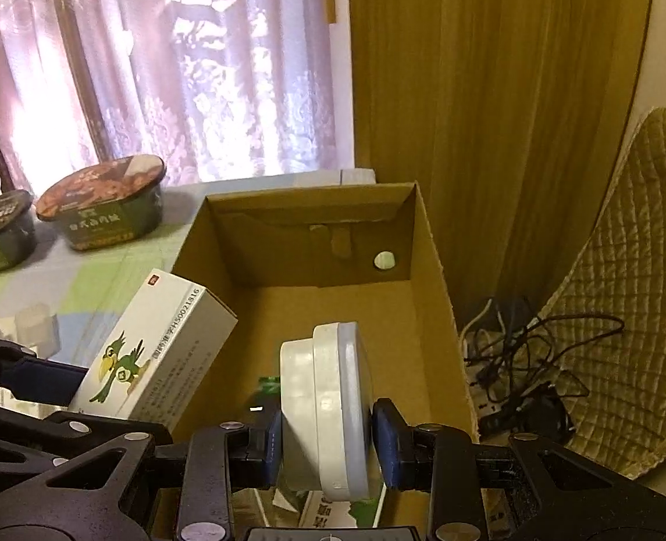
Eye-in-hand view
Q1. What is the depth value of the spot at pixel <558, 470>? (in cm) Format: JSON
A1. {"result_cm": 7.4}

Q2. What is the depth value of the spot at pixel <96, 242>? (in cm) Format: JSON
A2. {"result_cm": 57.0}

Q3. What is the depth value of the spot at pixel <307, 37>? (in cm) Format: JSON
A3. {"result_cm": 126.3}

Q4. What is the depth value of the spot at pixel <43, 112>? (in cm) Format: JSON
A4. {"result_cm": 127.2}

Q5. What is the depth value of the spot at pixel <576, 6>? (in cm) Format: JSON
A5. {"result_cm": 50.4}

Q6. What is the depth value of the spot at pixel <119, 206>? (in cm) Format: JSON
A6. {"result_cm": 53.3}

